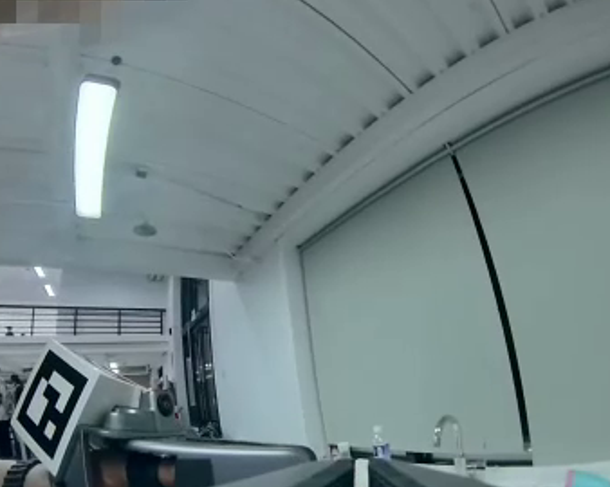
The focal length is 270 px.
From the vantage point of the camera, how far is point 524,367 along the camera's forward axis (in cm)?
109.0

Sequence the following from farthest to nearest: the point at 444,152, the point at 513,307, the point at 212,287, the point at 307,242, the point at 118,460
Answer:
the point at 212,287
the point at 307,242
the point at 444,152
the point at 513,307
the point at 118,460

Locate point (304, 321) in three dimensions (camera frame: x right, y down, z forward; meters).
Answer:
(-0.022, 0.779, 2.669)

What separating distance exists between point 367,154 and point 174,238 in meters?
2.31

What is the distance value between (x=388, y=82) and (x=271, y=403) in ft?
10.28

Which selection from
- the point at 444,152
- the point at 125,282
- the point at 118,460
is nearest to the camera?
the point at 118,460

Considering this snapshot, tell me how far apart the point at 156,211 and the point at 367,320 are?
2.26 m

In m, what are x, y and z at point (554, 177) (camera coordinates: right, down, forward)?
(1.368, -0.480, 1.210)

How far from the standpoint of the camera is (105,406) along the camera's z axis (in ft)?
0.41

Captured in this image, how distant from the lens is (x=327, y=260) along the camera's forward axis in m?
2.62

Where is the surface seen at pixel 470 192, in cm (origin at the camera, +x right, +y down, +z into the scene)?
(104.9, -38.9, 162.6)

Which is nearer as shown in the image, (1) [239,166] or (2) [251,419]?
(1) [239,166]

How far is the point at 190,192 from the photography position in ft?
8.34

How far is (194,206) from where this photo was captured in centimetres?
273.0

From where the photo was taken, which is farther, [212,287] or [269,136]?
[212,287]

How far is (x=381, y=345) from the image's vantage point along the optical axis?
1916 mm

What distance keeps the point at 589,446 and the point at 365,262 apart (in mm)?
2000

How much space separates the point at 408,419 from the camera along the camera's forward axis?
1.57 m

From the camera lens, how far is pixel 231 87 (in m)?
1.73

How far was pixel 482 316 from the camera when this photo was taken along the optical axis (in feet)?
4.50

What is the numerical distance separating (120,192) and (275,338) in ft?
6.68

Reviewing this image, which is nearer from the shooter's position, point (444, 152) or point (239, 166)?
point (444, 152)

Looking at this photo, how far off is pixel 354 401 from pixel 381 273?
1127 millimetres
